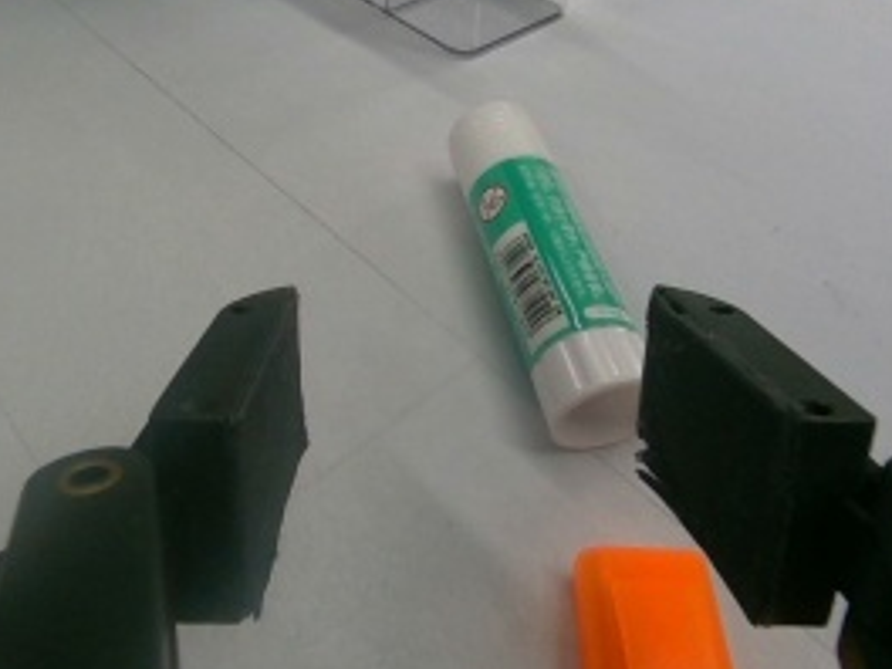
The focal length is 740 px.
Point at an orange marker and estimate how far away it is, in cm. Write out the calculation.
Position in the image: (650, 626)
Edges: (579, 628), (721, 628)
Size in the image = 721 - 579 = 142 px
Physical size ≈ 2.4 cm
Depth = focal length × physical size / size in the image = 740 × 2.4 / 142 = 12.5 cm
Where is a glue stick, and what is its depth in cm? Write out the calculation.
Position in the image: (576, 329)
Edges: (500, 293), (595, 256)
Size in the image = √((595 - 500)² + (293 - 256)²) = 102 px
Physical size ≈ 2.3 cm
Depth = focal length × physical size / size in the image = 740 × 2.3 / 102 = 16.7 cm
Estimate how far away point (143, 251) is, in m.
0.20
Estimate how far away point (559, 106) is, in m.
0.25
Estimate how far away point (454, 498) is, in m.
0.15
